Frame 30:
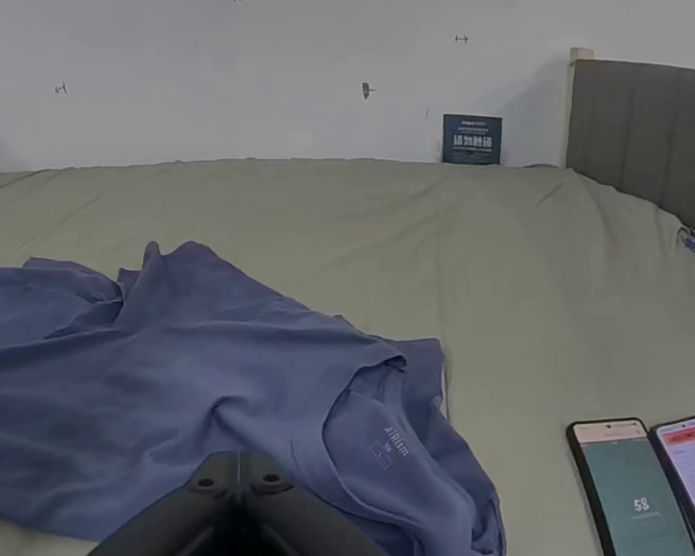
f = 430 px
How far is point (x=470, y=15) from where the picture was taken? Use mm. 1035 millimetres
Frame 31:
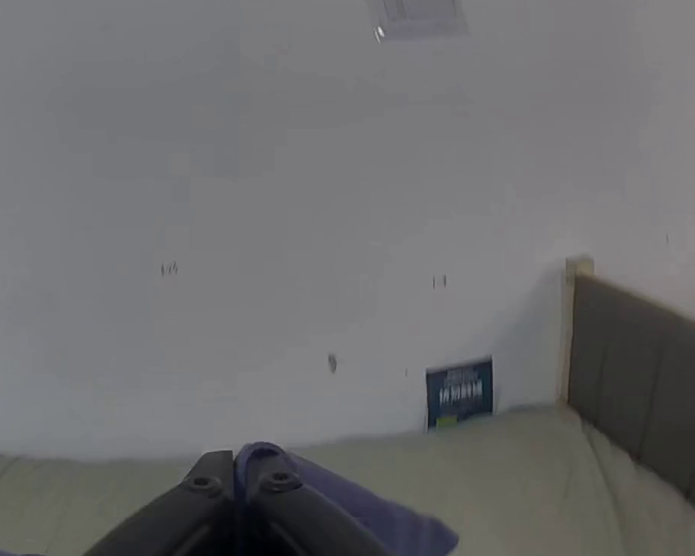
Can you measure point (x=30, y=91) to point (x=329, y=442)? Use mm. 1150 millimetres
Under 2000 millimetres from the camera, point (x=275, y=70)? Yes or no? yes
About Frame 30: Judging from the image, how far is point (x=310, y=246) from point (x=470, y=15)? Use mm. 909 millimetres
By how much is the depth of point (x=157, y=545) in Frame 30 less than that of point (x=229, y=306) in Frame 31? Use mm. 880 millimetres
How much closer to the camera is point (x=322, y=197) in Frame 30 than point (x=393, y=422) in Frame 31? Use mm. 256 millimetres
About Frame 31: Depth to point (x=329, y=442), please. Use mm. 1010 millimetres
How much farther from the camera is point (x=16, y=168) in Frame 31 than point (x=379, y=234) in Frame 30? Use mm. 193 millimetres
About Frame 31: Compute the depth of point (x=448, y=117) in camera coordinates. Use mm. 923 millimetres
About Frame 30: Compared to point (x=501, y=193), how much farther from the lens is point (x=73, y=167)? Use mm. 297 millimetres
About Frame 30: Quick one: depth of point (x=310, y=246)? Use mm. 581 millimetres
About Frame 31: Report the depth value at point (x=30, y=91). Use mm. 782 millimetres
